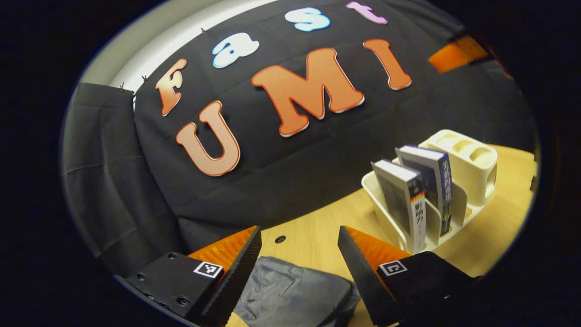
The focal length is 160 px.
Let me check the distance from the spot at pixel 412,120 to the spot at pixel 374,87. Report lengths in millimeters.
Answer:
257 millimeters
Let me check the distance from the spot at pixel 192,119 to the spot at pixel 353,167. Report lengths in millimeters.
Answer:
792 millimeters
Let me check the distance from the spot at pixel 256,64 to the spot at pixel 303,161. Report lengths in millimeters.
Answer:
518 millimeters
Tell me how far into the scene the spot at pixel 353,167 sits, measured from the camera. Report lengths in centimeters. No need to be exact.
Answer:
66 centimeters
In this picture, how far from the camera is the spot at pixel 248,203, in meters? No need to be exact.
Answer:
0.74 meters
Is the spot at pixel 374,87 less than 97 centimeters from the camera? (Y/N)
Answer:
Y
